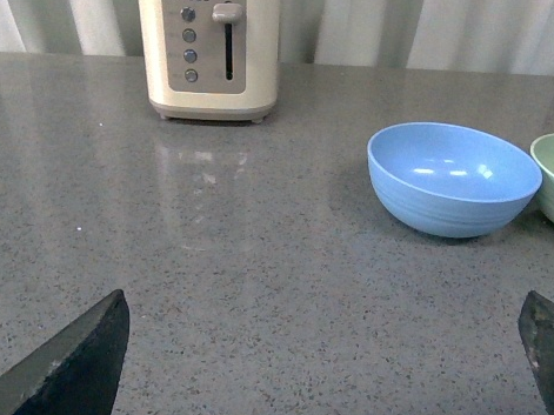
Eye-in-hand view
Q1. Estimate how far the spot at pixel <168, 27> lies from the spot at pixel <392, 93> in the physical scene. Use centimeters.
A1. 34.3 cm

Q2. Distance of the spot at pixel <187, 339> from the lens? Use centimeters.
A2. 28.2 cm

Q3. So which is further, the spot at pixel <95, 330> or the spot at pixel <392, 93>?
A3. The spot at pixel <392, 93>

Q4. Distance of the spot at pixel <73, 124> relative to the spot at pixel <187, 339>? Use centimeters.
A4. 36.6 cm

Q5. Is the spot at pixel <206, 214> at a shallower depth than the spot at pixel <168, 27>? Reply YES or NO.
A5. YES

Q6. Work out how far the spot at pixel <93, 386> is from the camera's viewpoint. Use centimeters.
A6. 8.3 cm

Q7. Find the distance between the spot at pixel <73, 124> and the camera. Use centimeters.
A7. 54.5 cm

